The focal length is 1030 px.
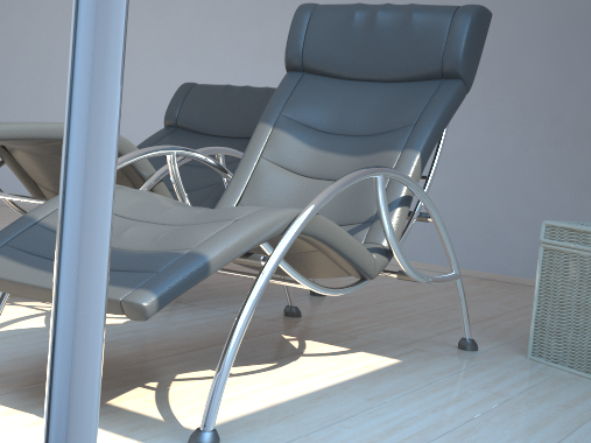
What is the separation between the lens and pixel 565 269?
3.67 metres

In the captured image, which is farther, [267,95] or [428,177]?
[267,95]

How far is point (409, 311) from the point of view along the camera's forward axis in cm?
464

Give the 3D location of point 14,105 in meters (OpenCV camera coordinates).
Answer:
(-2.17, -0.90, 7.93)

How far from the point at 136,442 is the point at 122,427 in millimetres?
119

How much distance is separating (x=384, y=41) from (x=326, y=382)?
1304 mm

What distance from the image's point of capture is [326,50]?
12.6 ft

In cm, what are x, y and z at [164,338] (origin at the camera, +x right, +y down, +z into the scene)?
(-45, 41, 358)

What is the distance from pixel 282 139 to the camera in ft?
12.1

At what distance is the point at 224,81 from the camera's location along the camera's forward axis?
6.95m

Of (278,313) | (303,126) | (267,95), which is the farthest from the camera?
(267,95)

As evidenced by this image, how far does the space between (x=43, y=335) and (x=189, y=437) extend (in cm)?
116

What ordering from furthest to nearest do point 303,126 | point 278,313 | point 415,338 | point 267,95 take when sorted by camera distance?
point 267,95 > point 278,313 > point 415,338 > point 303,126

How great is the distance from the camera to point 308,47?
3.87 metres

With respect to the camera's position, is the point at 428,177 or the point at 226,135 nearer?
the point at 428,177

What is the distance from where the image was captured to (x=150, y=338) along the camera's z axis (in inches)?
140

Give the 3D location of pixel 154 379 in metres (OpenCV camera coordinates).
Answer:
(-0.41, 0.46, 2.99)

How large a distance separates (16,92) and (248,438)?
5.98 meters

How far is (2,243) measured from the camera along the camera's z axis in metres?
2.63

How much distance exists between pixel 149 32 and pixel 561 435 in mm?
5156

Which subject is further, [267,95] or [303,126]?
[267,95]

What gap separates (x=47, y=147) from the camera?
355 centimetres

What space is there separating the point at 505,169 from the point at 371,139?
8.58ft
